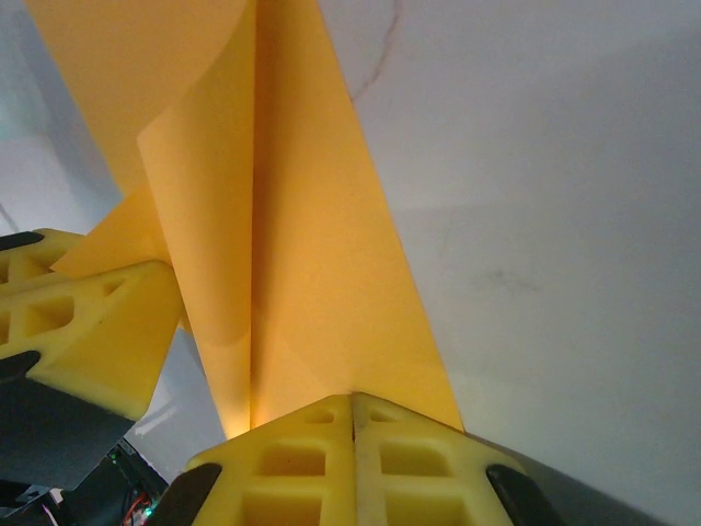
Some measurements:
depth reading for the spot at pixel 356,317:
8.0 centimetres.
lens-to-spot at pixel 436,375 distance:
7.2 centimetres.
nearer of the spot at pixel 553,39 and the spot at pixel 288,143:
The spot at pixel 553,39.
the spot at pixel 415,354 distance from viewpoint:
7.3 centimetres.
